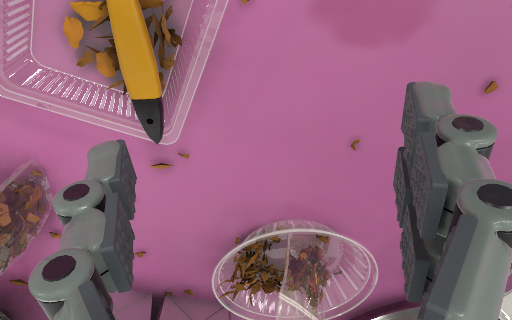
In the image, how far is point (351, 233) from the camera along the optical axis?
42.6cm

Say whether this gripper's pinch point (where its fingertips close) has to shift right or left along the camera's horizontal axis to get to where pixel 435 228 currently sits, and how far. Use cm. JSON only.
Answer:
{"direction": "right", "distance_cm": 4.1}

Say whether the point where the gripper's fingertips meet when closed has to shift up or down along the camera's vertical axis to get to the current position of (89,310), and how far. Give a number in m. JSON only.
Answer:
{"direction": "down", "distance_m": 0.035}

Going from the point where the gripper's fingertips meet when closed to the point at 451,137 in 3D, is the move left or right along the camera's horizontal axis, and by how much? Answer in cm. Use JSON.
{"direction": "right", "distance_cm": 4.9}

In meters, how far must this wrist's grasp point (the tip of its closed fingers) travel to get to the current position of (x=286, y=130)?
0.194

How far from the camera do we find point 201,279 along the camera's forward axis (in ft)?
1.555

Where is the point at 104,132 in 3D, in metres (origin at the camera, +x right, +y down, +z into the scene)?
(-0.127, -0.023, 0.334)

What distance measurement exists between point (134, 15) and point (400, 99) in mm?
210

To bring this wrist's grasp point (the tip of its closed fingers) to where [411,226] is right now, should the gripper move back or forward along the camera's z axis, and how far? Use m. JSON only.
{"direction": "back", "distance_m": 0.030}

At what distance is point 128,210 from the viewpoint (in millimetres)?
133

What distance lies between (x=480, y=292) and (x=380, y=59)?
254mm

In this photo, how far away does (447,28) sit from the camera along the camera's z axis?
0.927ft

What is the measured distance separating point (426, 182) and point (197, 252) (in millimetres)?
376

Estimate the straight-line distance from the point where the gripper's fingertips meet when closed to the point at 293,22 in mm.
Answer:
163

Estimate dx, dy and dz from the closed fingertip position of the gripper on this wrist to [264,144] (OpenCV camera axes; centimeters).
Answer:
(0.5, -1.1, 20.0)

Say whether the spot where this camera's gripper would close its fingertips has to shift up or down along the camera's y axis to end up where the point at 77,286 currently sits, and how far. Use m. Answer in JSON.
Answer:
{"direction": "down", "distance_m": 0.032}

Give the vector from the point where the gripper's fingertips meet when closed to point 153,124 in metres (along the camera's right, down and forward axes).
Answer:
(-0.077, -0.023, 0.143)

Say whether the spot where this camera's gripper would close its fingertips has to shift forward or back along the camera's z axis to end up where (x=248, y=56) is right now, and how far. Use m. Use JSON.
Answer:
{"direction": "forward", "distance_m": 0.147}

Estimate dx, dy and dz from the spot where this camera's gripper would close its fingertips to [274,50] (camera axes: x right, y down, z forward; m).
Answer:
(0.011, -0.078, 0.144)

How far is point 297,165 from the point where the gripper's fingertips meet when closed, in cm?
21.9
